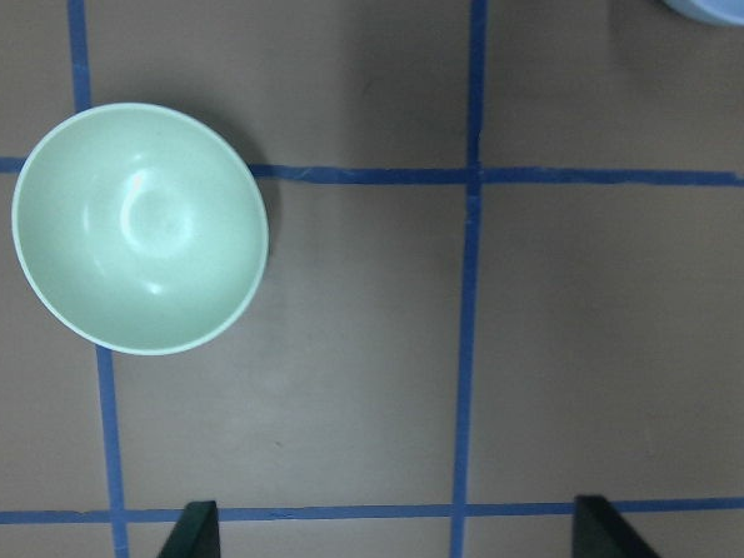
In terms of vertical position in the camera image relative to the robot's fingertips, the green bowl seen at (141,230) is further up.
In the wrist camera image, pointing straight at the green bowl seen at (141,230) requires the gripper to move up.
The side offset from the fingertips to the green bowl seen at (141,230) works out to 14.2 cm left.
